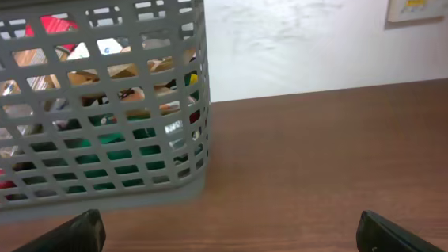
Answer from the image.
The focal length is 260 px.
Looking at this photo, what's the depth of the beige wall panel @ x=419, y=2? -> about 49.8 cm
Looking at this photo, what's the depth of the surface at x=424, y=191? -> about 30.6 cm
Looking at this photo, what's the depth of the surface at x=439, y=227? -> about 26.3 cm
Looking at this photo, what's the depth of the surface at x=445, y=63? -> about 56.4 cm
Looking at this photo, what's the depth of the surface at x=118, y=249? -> about 29.1 cm
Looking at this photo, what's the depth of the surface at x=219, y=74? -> about 60.1 cm
